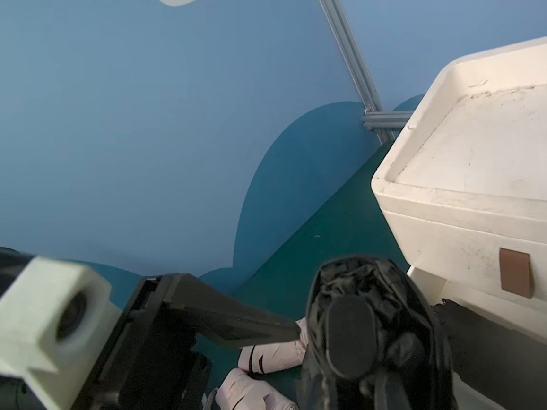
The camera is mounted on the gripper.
how far past the spot at pixel (467,339) is the spot at pixel (42,15), depth-wise
(in inches) -> 14.3
how far away is the spot at pixel (156,358) from the pink folded umbrella at (256,403)
(in inches) -> 12.7
How far is the pink folded umbrella at (256,403) from me, looking through this camera in inches? -> 18.0
What's the range from the camera to the spot at pixel (534,146) in inches? -> 8.5
When you look at this picture and think about how far things are from the camera, which would you say is nearer, the spot at pixel (156,358) or the spot at pixel (229,187)? -> spot at pixel (156,358)
How far into the scene is the spot at pixel (479,200), counting from the camera in inches? -> 7.9
